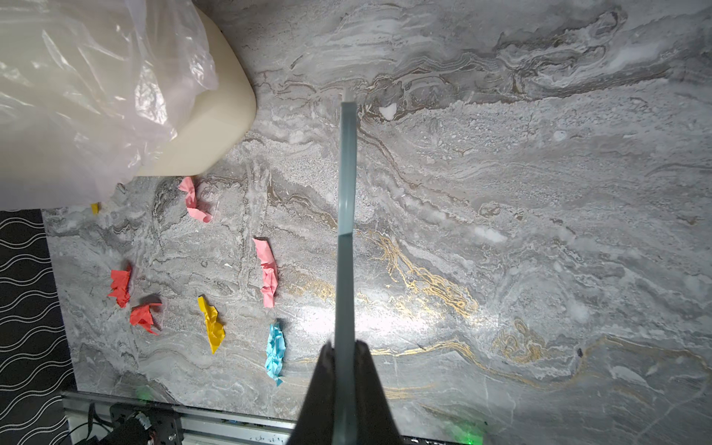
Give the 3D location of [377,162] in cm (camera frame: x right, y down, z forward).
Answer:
(4.3, -6.4, 31.7)

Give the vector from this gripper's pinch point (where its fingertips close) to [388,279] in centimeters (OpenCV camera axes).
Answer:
(6.0, 2.7, 23.0)

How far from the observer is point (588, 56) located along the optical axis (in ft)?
0.792

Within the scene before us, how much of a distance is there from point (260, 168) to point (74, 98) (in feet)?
0.717

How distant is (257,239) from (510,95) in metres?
0.367

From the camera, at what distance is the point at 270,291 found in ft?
1.229

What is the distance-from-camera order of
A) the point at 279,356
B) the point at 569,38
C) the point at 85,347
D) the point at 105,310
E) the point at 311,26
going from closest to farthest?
1. the point at 569,38
2. the point at 311,26
3. the point at 279,356
4. the point at 105,310
5. the point at 85,347

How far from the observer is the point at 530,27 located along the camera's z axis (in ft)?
0.832

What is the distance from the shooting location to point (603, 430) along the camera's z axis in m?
0.262

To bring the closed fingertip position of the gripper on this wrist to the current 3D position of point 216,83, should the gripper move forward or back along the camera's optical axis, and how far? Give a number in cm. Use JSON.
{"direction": "forward", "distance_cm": 11.0}

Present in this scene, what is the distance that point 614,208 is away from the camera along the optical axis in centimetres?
24.4

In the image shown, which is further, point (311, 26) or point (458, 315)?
point (311, 26)

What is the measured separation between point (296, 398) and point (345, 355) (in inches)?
15.22

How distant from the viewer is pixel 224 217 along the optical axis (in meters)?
0.404

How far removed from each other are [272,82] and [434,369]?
422mm

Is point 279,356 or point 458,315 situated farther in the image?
point 279,356

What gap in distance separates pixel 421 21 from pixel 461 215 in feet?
0.704

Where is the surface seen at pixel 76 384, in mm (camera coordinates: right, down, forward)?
(-637, 377, 596)

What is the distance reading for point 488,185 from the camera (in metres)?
0.278

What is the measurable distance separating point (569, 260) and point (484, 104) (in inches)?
7.00

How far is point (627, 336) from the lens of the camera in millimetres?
249

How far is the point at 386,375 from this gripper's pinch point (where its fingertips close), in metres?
0.292

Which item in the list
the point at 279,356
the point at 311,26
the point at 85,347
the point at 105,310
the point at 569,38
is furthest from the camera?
the point at 85,347

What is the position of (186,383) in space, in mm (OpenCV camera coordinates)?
(-293, 294, 467)

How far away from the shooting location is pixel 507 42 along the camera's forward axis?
0.261 meters

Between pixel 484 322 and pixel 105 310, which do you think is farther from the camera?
pixel 105 310

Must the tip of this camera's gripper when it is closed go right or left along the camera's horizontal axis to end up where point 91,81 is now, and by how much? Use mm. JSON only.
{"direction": "left", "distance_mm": 161}
